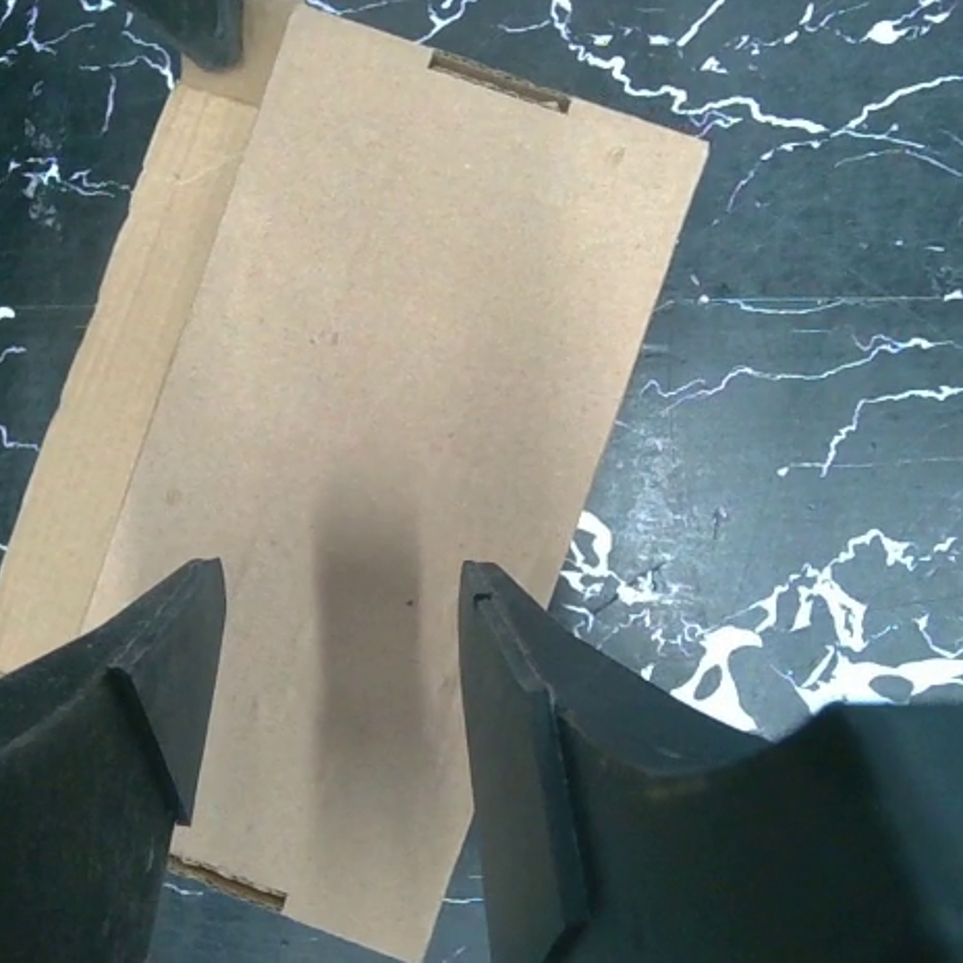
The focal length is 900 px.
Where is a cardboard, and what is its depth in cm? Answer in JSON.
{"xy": [333, 424], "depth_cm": 18.6}
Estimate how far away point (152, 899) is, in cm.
10.4
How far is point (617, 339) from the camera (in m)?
0.182
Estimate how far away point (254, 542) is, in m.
0.187
